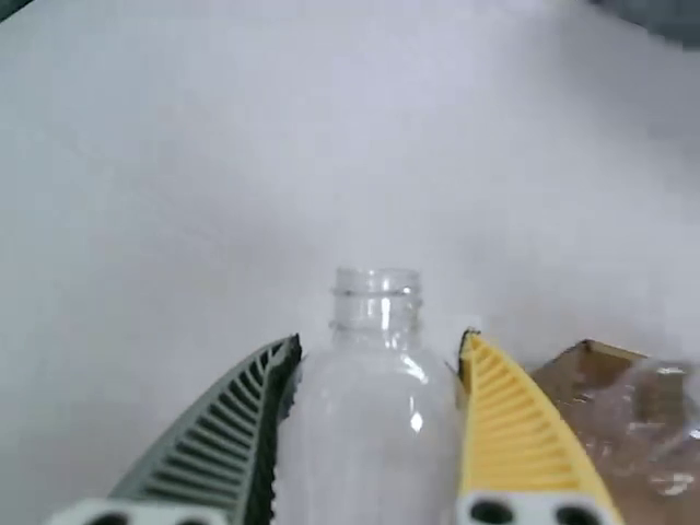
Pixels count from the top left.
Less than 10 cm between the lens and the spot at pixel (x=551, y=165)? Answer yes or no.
no
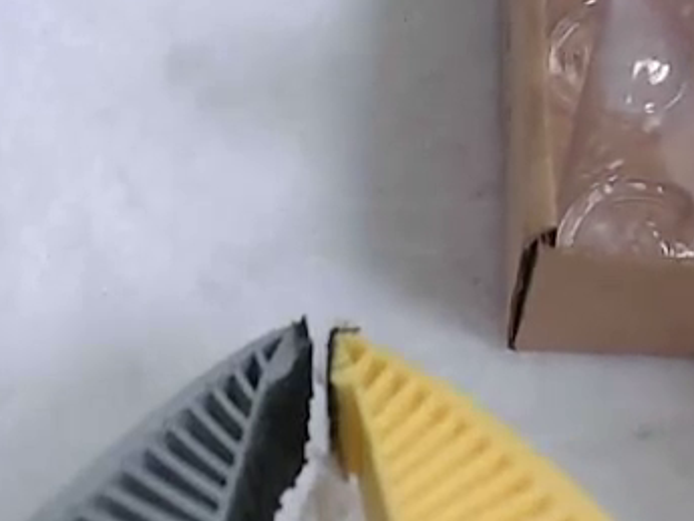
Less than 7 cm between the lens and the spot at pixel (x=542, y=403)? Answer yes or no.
no
